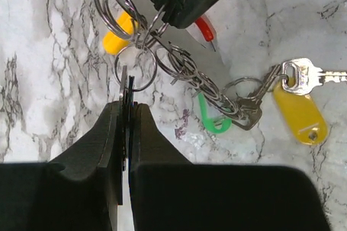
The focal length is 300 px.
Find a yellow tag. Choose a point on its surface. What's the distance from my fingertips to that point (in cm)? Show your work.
Where the fingertips would meet: pixel (129, 110), depth ≈ 14.9 cm
Yellow tag: pixel (300, 114), depth ≈ 20.8 cm
Ahead = object depth - fingertip depth = 20.8 - 14.9 = 5.9 cm
Right of the fingertips ≈ 11.7 cm
Down from the fingertips ≈ 1.1 cm
Straight-line distance = sqrt(ahead^2 + right^2 + down^2) = sqrt(5.9^2 + 11.7^2 + 1.1^2) = 13.1 cm
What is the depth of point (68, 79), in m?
0.269
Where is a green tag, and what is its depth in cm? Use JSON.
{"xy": [214, 121], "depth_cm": 22.9}
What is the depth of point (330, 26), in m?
0.201
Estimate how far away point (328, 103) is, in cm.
20.5
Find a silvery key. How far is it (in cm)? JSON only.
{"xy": [312, 76], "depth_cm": 20.7}
